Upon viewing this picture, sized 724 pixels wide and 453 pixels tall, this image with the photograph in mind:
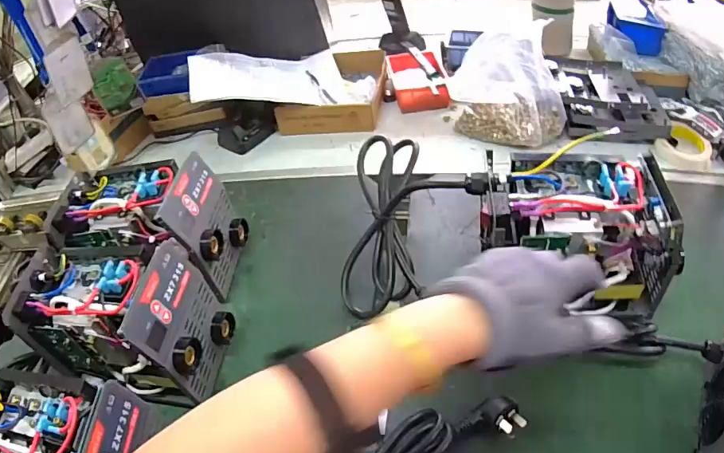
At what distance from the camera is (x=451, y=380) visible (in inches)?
19.88

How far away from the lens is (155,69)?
89.6cm

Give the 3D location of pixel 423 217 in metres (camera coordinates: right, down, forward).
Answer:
(0.084, -0.013, 0.666)

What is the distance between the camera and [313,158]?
80.1 centimetres

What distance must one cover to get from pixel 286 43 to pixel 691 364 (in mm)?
876

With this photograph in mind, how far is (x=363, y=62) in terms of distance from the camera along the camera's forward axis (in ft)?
3.311

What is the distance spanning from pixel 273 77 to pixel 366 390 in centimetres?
75.2

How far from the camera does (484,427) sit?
43.8 centimetres

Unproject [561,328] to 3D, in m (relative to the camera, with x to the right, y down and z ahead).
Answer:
(0.121, 0.058, 0.273)

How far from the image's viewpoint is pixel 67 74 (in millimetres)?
657

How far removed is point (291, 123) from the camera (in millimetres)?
852

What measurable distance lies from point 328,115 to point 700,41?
73.4 cm

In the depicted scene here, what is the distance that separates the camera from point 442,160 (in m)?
0.739

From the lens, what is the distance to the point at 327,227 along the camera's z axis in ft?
2.236

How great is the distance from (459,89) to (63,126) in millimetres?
651

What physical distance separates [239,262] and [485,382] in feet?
1.209

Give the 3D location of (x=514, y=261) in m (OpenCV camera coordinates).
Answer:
(0.098, 0.021, 0.303)
